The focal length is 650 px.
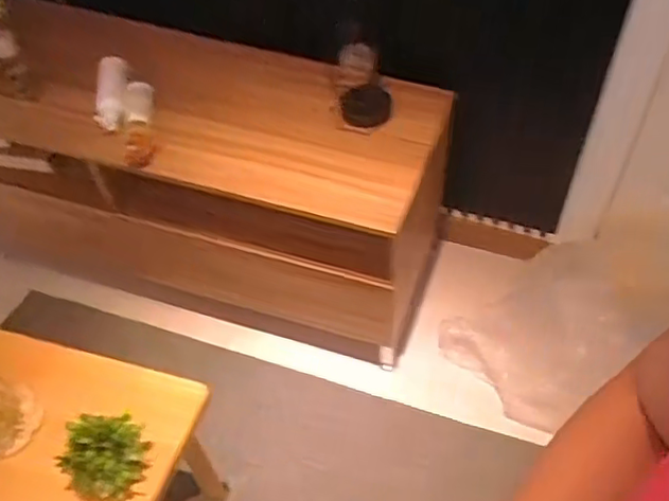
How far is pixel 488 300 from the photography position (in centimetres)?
137.9

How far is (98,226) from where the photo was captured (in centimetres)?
140.5

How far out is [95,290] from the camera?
1685mm

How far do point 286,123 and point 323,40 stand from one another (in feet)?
0.59

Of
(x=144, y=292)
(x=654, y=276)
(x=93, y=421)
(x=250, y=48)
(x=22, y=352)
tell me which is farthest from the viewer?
(x=144, y=292)

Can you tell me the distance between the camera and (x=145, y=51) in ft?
4.31

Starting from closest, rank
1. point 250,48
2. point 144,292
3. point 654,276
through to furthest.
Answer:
point 654,276, point 250,48, point 144,292

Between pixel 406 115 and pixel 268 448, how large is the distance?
0.70m

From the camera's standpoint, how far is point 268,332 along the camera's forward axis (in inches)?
58.38

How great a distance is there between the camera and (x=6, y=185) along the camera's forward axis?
4.624 ft

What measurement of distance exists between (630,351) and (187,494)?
887 mm

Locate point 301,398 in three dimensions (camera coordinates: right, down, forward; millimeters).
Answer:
(-63, 305, 1351)

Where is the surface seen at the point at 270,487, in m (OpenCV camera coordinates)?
(-0.118, 0.460, 1.276)

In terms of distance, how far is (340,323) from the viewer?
1.33m

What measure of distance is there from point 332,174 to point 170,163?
0.28 metres

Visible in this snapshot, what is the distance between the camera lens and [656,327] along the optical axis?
1.20 meters

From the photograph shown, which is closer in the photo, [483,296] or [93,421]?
[93,421]

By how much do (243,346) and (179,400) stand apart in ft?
1.67

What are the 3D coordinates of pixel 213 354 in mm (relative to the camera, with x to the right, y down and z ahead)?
(-255, 226, 1454)

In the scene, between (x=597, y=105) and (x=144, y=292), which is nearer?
(x=597, y=105)

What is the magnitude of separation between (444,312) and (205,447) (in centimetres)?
56.1

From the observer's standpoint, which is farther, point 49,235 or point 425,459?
point 49,235

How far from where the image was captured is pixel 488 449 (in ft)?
4.26
